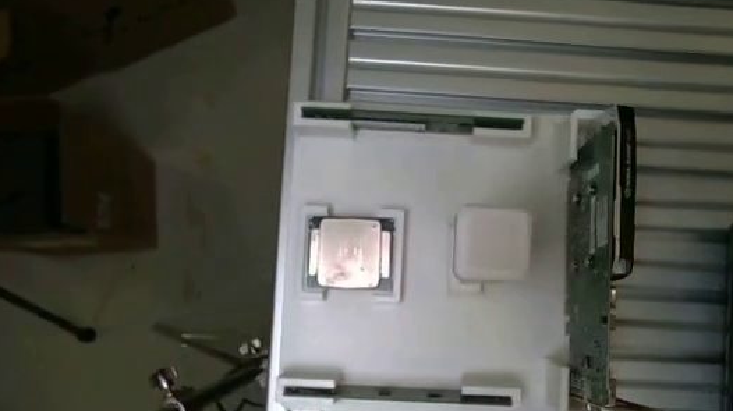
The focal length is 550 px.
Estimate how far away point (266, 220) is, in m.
1.20
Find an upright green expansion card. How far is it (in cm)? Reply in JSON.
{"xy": [598, 258], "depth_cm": 28.9}
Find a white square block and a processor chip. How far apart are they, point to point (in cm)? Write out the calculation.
White square block: at (491, 244), depth ≈ 20.6 cm
Processor chip: at (351, 255), depth ≈ 33.4 cm
Difference across the image ≈ 7.2 cm
Depth difference = 33.4 - 20.6 = 12.8 cm
Straight-line distance = sqrt(difference across the image^2 + depth difference^2) = sqrt(7.2^2 + 12.8^2) = 14.7 cm
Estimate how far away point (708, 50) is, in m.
0.36
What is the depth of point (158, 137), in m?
1.23
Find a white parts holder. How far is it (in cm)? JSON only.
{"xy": [424, 328], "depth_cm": 34.4}
